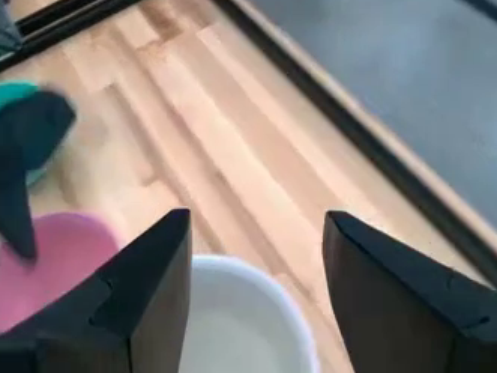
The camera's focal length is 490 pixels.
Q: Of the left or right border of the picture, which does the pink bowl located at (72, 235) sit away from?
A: right
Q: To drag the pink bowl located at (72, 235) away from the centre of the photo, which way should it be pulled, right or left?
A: left
